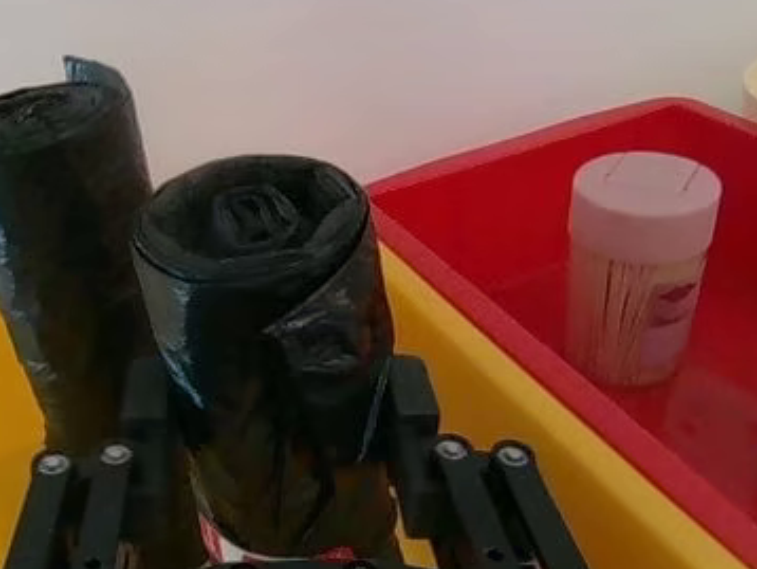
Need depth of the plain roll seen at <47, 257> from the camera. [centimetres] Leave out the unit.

21.4

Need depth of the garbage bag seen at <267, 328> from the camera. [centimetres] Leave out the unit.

15.6

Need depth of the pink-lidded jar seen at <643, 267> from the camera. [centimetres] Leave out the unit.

32.0

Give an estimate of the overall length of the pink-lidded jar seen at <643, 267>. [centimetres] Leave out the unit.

9.8

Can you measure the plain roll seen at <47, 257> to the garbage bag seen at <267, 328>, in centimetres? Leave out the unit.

8.3

